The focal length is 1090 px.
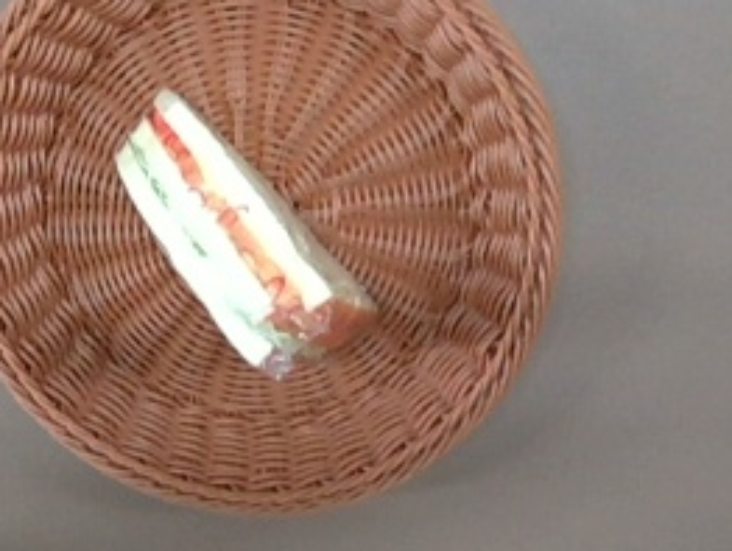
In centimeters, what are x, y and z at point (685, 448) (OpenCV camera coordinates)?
(17.8, 9.7, 60.0)

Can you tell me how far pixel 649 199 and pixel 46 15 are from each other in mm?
310

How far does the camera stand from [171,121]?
520 millimetres

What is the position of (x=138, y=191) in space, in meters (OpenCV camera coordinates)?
(-0.109, -0.039, 0.524)

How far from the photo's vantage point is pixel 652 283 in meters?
0.582

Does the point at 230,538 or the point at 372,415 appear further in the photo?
the point at 230,538

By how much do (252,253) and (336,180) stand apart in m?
0.100

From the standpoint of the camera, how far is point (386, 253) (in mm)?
565

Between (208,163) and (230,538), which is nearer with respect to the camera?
(208,163)

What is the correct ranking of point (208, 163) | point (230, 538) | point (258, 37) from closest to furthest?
point (208, 163) < point (258, 37) < point (230, 538)

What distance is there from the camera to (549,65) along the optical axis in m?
0.561

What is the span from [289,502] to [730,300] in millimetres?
258

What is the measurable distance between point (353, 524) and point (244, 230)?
0.693ft

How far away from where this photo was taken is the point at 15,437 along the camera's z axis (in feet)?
1.959

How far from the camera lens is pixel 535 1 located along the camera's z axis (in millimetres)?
555

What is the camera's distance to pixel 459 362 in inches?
21.75

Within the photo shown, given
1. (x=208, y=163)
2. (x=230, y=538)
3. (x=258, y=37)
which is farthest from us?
(x=230, y=538)

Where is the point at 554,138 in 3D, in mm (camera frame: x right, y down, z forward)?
(87, -62, 511)

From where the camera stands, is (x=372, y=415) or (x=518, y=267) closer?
(x=518, y=267)

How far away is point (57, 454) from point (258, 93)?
23.0cm

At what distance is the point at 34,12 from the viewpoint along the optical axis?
0.499 m

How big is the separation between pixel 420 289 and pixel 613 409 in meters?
0.129

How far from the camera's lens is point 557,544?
2.001 feet
